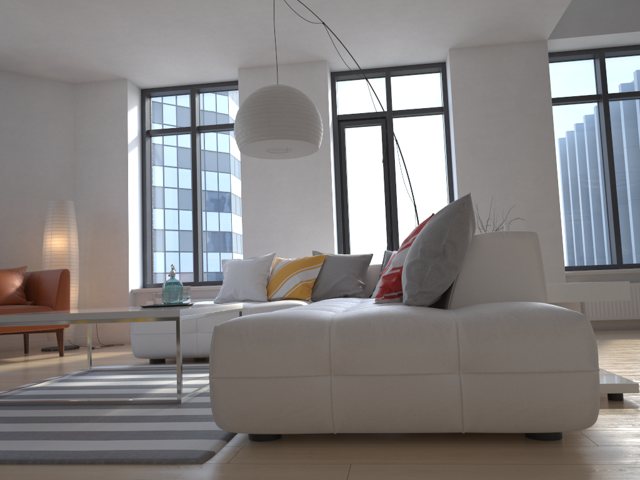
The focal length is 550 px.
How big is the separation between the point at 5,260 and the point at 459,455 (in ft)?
18.4

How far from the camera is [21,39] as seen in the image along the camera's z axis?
5.29m

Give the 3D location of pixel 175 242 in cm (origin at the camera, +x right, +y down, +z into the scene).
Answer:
(-171, 3, 659)

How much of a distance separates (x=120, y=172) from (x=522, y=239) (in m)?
5.10

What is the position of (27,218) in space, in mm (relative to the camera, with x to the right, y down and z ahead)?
(-3164, -233, 5989)

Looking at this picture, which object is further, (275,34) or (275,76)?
(275,76)

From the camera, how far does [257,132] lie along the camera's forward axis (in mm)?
3490

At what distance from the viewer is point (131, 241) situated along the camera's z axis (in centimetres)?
624

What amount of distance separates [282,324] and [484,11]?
14.2 ft

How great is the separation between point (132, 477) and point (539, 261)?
1677 mm

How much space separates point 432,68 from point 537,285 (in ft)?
14.9

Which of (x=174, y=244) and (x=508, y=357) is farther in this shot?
(x=174, y=244)

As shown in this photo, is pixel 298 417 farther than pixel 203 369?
No

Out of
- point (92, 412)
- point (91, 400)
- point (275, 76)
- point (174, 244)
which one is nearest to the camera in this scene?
point (92, 412)

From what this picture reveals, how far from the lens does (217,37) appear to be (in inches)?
213

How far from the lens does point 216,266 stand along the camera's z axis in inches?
256

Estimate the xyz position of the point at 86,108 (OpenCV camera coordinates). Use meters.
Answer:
(-2.69, -1.51, 6.38)

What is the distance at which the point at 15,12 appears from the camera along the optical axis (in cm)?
480

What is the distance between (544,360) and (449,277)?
1.72ft

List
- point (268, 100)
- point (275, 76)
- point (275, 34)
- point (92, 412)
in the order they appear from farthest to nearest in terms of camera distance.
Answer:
point (275, 76)
point (275, 34)
point (268, 100)
point (92, 412)

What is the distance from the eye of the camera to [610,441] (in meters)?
1.75

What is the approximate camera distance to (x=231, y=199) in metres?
6.54

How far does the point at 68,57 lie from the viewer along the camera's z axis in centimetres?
572
